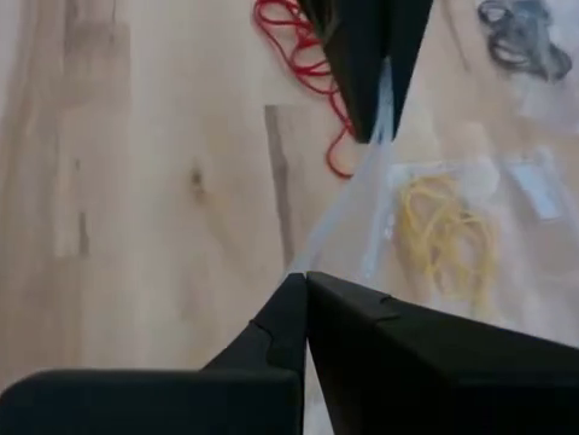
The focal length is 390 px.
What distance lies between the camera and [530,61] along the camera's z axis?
34.8cm

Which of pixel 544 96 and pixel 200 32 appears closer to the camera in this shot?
pixel 200 32

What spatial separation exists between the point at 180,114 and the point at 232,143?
0.133 feet

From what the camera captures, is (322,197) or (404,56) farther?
(322,197)

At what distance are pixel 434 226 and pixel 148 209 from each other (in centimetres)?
19.2

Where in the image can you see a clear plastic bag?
(507, 181)

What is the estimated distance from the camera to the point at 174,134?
255 mm

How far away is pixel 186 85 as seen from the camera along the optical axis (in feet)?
0.883

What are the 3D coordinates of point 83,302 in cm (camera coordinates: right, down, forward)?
(-11.6, 4.8, 21.2)

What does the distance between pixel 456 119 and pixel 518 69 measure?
0.284 ft

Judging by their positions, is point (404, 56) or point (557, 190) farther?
point (557, 190)

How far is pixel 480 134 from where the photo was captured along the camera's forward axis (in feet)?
1.025

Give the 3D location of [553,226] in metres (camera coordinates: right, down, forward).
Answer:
(0.195, 0.007, 0.300)

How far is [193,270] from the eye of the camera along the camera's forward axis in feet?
0.758

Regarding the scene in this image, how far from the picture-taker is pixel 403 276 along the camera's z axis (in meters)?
0.260

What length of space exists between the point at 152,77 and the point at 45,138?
3.17 inches

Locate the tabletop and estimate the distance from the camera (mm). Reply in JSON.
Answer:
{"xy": [121, 218], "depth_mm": 231}

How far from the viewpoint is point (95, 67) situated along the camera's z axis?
258 mm

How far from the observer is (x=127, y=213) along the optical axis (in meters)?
0.233
